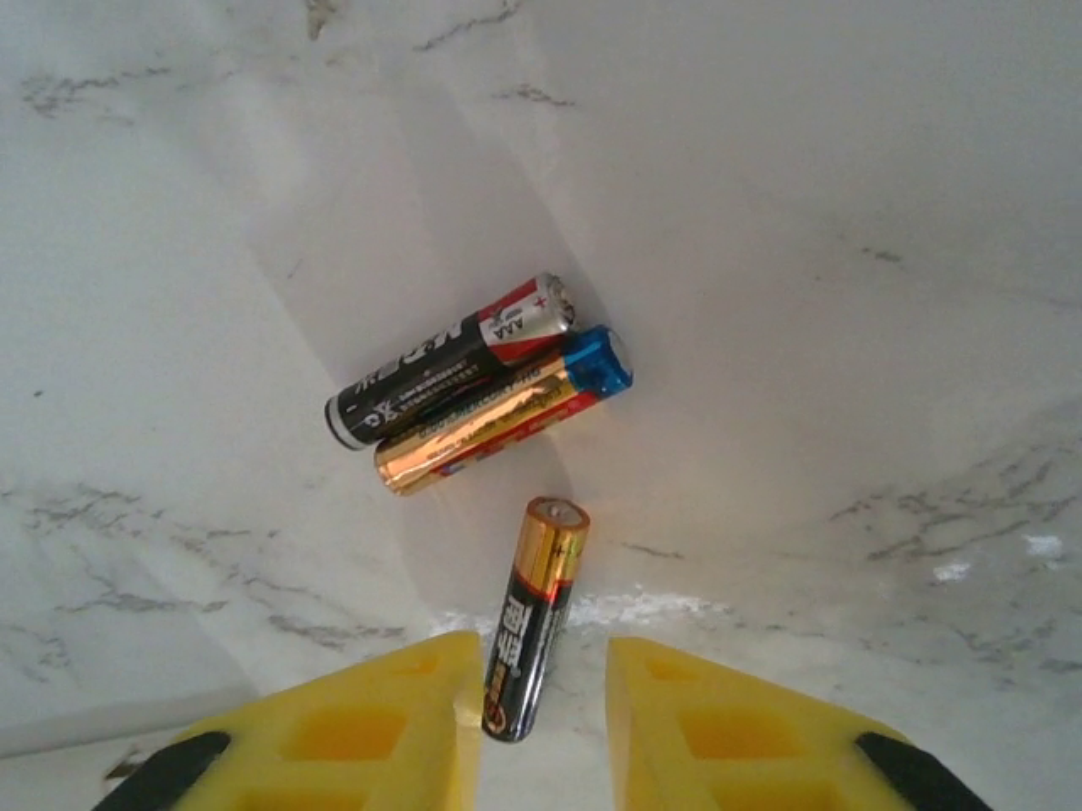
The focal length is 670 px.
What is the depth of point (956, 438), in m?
0.091
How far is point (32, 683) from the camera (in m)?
0.157
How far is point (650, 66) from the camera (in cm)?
8.8
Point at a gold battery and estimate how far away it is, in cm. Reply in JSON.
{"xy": [553, 524], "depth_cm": 10.2}
